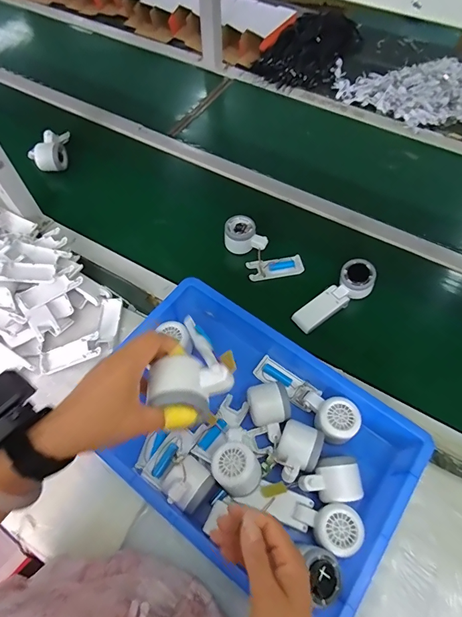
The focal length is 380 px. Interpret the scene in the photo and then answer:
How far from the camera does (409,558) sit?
507 millimetres

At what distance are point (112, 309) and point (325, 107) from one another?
76.5 centimetres

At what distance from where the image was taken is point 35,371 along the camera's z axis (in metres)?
0.620

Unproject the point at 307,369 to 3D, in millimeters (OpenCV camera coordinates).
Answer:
(121, 97, 602)

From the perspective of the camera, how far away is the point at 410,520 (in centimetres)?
53.0

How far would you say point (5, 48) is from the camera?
1.362 m

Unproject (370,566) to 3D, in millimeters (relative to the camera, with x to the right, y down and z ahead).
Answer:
(161, 296, 439)

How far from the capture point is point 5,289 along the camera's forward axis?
628 mm

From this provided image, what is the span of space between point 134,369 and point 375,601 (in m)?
0.454

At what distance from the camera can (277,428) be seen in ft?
1.794

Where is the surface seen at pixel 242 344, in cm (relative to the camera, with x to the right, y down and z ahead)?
(1.8, 6.0, 63.9)

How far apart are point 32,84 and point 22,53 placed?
0.551 meters

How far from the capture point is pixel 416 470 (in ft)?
1.589

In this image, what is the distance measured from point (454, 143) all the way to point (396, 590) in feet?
3.008

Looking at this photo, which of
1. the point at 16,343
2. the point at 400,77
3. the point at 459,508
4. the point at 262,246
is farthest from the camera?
the point at 400,77

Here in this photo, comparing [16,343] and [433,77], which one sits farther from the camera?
[433,77]

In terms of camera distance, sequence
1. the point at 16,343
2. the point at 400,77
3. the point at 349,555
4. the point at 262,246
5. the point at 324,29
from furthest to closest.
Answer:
1. the point at 324,29
2. the point at 400,77
3. the point at 262,246
4. the point at 16,343
5. the point at 349,555

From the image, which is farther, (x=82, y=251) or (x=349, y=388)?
(x=82, y=251)

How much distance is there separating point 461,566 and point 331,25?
4.471 ft

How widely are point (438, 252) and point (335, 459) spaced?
479 mm

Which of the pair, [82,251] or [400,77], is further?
[400,77]

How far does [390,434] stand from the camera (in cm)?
53.0

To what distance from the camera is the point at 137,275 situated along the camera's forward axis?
0.734m
